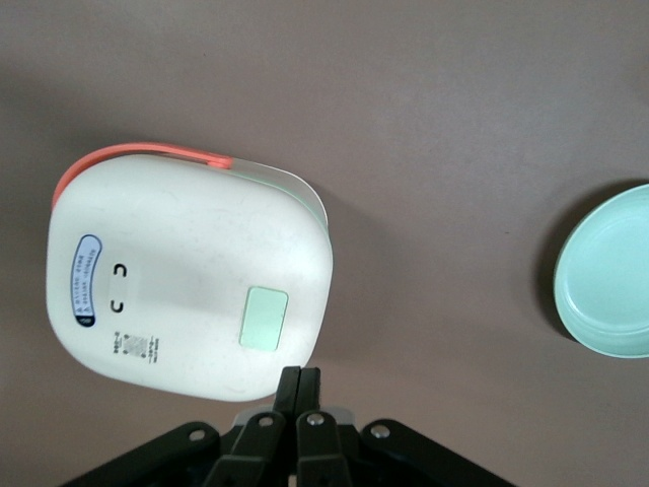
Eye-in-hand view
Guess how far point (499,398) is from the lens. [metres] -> It's 0.479 m away.
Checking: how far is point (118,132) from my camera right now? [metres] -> Maybe 0.393 m.
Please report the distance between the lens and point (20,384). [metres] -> I'd say 0.471 m.
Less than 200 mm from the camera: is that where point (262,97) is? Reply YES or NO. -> NO
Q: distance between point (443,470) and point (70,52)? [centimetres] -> 46.2 cm or so.
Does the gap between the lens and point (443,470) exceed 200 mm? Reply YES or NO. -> NO
